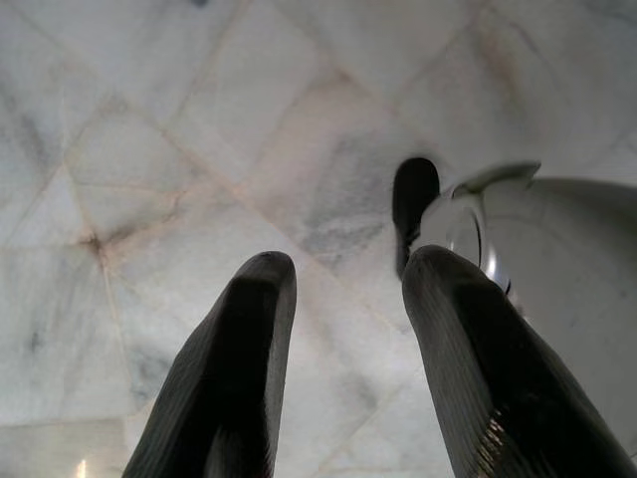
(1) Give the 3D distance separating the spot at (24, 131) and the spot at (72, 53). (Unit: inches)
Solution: They're about 5.9 in apart.
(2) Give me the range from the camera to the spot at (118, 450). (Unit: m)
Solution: Maybe 0.722 m.
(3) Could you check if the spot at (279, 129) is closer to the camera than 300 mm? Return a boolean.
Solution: False
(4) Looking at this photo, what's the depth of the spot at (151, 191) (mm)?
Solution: 654 mm or so.
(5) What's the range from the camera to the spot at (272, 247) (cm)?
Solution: Looks like 65.3 cm.
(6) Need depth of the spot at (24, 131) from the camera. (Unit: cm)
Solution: Depth: 65.4 cm.
